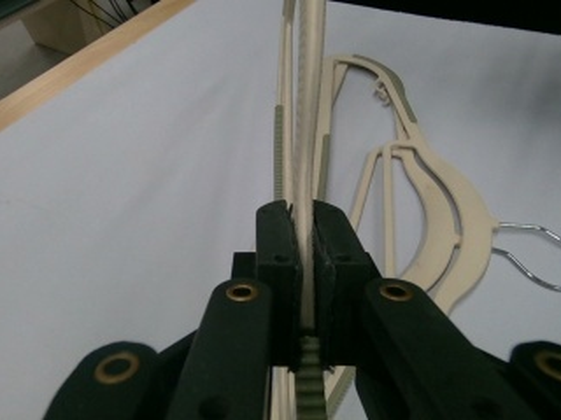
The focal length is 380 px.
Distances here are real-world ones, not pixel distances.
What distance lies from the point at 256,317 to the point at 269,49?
423 millimetres

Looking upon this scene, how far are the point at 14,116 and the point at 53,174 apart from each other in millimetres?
154

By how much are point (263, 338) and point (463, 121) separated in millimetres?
337

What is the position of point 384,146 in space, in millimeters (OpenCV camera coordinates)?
(87, -54, 325)

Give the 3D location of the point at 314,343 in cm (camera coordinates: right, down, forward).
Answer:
(0.7, 3.0, 8.6)

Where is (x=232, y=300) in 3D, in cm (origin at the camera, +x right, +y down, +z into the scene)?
(-0.9, 1.7, 7.0)

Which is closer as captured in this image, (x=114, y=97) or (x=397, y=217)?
(x=397, y=217)

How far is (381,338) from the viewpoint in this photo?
0.066m

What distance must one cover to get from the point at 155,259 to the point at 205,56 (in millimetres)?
274

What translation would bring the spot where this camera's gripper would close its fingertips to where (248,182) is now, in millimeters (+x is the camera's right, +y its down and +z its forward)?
(-30, -30, 195)

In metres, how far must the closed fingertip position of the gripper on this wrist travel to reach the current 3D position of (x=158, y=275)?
0.172

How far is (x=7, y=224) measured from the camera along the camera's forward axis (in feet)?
0.961

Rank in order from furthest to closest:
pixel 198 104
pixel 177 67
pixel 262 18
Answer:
1. pixel 262 18
2. pixel 177 67
3. pixel 198 104

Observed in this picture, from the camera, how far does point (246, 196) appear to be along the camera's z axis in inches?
11.76

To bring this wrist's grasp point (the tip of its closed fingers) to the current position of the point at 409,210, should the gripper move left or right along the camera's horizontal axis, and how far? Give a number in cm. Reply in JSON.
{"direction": "right", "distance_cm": 9.0}

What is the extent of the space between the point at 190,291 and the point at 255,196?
0.296 ft

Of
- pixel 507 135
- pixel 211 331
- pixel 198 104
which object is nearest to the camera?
pixel 211 331

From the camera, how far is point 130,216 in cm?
29.3

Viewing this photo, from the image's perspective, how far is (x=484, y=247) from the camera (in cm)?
25.9

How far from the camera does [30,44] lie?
174.4cm

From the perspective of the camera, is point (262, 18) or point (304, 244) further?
point (262, 18)

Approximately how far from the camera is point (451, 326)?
6.5 cm

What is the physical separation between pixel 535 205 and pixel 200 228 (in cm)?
24.1

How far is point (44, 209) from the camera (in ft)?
0.990

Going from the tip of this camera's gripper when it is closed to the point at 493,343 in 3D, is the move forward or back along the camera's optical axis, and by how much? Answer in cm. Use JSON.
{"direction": "forward", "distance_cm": 10.7}

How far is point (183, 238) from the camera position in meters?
0.277
